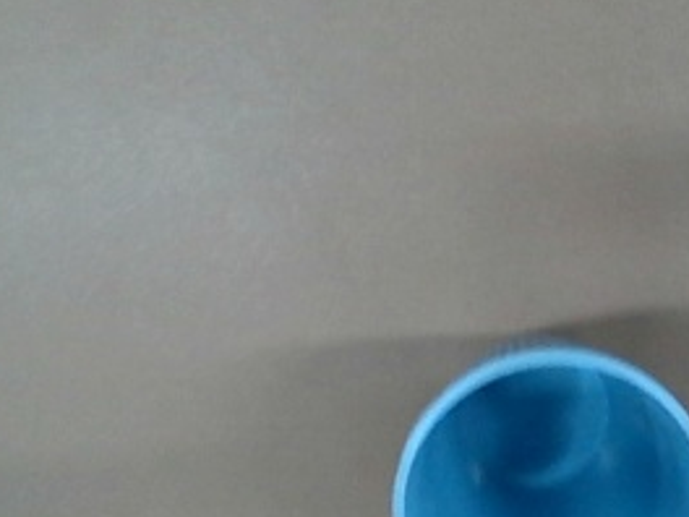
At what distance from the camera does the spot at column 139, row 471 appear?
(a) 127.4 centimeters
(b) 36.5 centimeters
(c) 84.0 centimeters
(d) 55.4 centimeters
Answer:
b
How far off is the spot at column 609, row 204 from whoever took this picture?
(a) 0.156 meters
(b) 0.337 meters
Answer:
b
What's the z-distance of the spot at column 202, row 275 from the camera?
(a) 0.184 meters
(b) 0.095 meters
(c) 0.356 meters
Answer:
c
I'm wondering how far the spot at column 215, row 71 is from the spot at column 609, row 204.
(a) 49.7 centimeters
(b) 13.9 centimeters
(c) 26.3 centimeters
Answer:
b
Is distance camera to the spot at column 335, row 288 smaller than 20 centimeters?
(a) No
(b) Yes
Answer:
a
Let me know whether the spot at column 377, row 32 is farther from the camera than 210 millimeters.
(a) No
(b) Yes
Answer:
b
